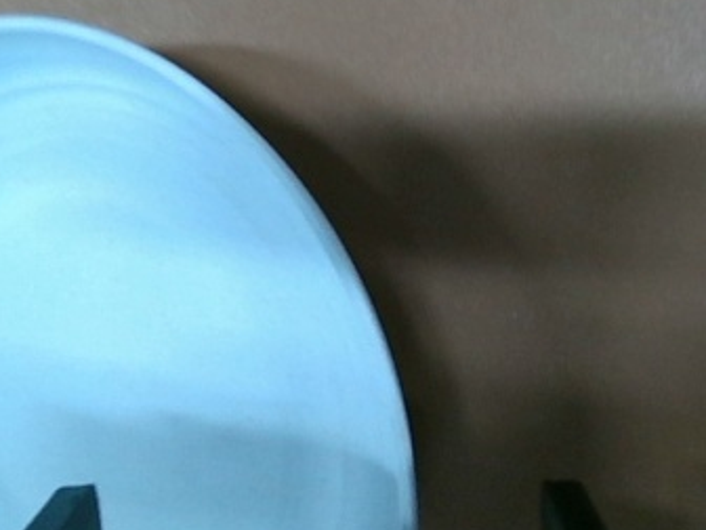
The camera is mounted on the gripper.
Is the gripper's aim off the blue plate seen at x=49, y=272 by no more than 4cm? Nope
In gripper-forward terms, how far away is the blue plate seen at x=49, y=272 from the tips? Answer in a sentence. The blue plate seen at x=49, y=272 lies ahead of the gripper tips, along the gripper axis, by 6cm.
